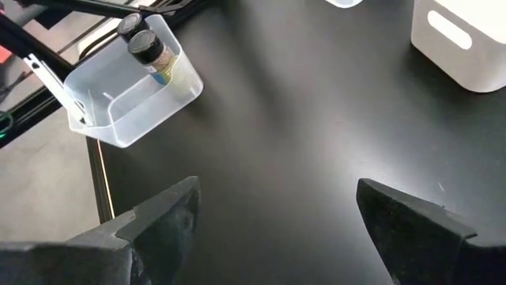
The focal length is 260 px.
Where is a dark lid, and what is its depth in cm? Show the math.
Pixel: (146, 46)
Opposite edges: (134, 35), (156, 57)
Apparent size = √((156 − 134)² + (57 − 35)²) = 31 px
Physical size ≈ 4.5 cm
Depth = focal length × physical size ÷ apparent size = 260 × 4.5 ÷ 31 = 37.7 cm
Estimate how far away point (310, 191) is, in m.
0.302
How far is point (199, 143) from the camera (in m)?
0.386
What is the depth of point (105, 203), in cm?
39.3
